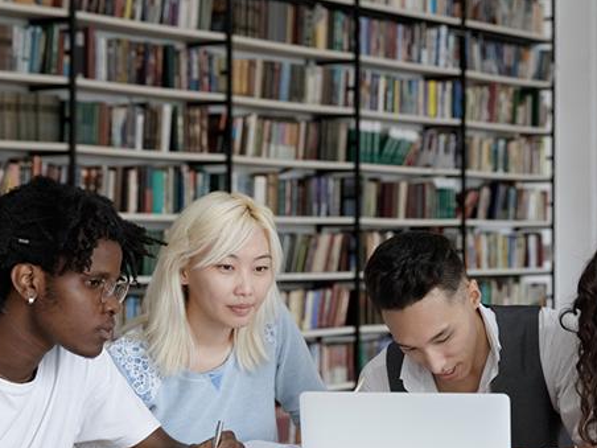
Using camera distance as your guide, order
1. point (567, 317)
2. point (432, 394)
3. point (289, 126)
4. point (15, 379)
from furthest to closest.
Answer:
point (289, 126)
point (567, 317)
point (15, 379)
point (432, 394)

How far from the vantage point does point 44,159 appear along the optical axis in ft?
16.2

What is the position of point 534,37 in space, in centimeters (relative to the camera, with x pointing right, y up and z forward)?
(132, 104, 689)

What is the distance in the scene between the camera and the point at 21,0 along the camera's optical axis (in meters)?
4.76

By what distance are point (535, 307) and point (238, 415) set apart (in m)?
0.72

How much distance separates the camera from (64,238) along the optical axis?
2.19 metres

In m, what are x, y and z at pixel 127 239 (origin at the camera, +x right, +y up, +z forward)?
(-0.32, -0.03, 2.34)

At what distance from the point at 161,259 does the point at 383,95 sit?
3.53 metres

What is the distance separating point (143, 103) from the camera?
526 cm

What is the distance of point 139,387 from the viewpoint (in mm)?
2653

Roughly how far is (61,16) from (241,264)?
240cm

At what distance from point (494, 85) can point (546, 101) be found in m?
0.50

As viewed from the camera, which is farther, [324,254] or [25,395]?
[324,254]

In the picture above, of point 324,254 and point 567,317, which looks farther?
point 324,254

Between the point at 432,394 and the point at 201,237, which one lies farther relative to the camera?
the point at 201,237

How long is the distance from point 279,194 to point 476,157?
4.68 feet

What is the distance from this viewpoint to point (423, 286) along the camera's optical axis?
7.88 ft

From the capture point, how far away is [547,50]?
278 inches

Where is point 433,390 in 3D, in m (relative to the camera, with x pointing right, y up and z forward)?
(0.29, -0.36, 2.66)

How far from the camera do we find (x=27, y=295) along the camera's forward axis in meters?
2.17

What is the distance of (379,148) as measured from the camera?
615cm

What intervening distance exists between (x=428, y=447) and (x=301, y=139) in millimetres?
4070

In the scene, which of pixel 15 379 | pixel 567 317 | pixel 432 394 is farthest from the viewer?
pixel 567 317
